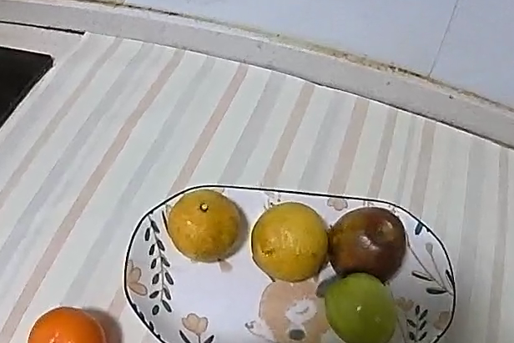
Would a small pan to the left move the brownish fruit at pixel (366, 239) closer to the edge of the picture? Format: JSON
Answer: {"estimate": "yes"}
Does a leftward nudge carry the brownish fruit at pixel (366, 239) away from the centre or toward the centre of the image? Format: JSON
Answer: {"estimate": "toward the centre"}
